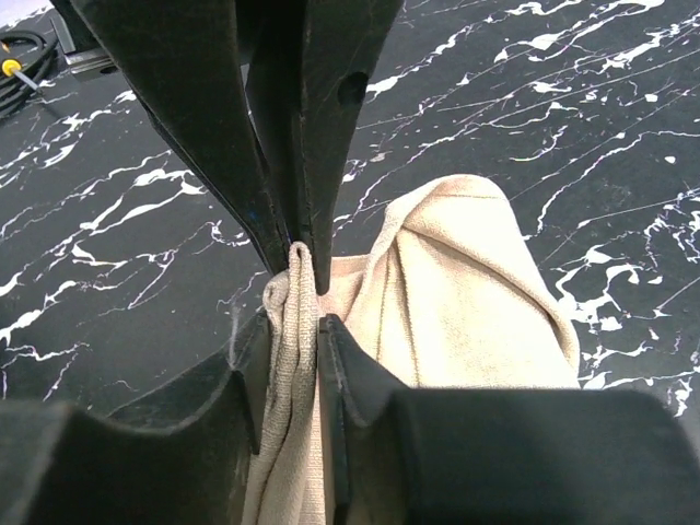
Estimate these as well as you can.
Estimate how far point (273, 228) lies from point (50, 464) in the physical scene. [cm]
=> 10.2
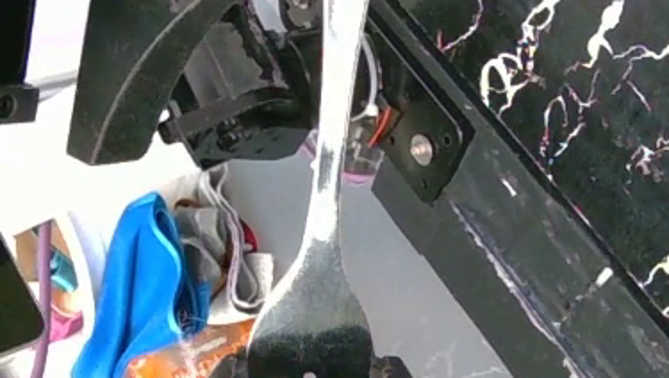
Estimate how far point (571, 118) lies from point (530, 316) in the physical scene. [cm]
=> 12.5
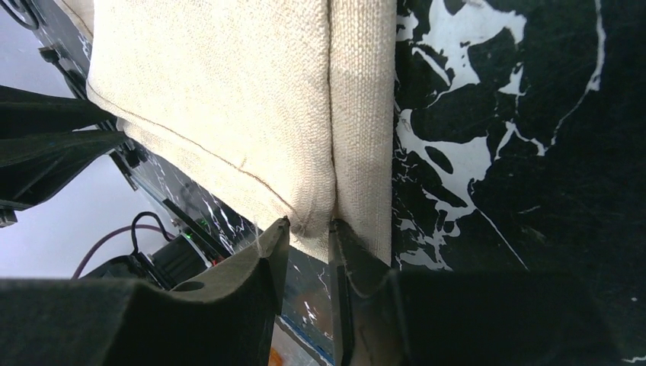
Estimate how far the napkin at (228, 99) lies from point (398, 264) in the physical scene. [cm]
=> 10.1
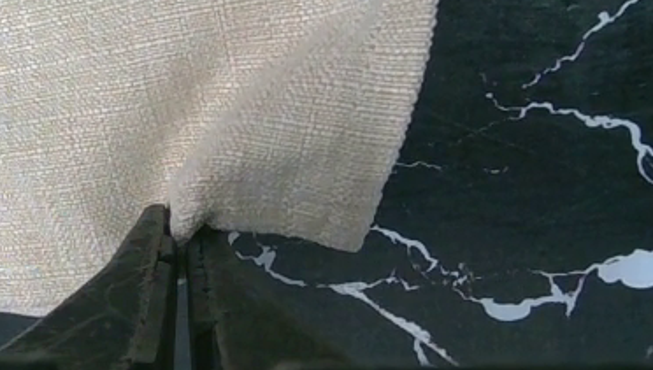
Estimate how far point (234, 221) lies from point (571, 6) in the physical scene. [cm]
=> 7.5
